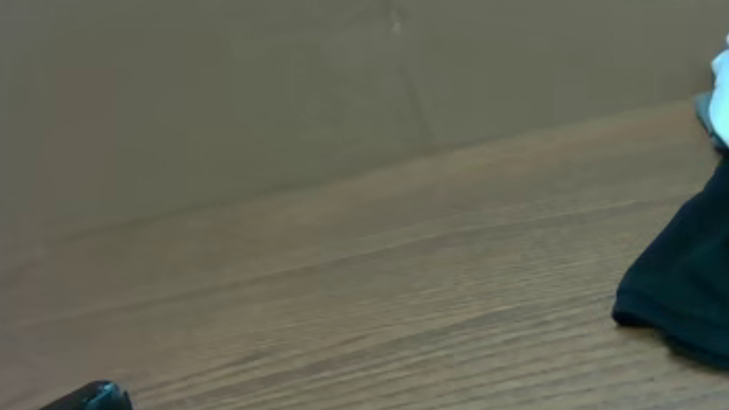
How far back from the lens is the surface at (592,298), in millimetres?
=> It's about 384 millimetres away.
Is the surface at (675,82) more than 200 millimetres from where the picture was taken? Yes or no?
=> Yes
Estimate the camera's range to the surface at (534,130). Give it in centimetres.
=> Roughly 61.1 centimetres from the viewpoint.
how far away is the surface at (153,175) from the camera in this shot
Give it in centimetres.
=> About 71.0 centimetres from the camera.
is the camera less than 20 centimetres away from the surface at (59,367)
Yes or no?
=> No
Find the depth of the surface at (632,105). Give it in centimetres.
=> About 58.1 centimetres.
